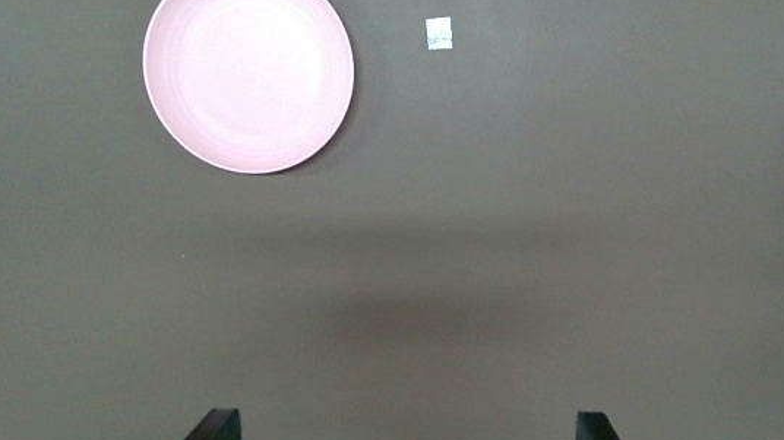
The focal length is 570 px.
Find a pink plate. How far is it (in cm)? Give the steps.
Position in the image: (247, 60)
Endpoints: (144, 67), (353, 67)
Size in pixels = 353 - 144 = 209 px
True size ≈ 19.7 cm
Depth = focal length · true size / size in pixels = 570 · 19.7 / 209 = 53.7 cm
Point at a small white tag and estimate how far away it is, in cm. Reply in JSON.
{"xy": [436, 27], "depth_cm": 55.7}
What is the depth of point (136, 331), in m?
0.60
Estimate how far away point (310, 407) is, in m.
0.61
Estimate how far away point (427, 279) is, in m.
0.60
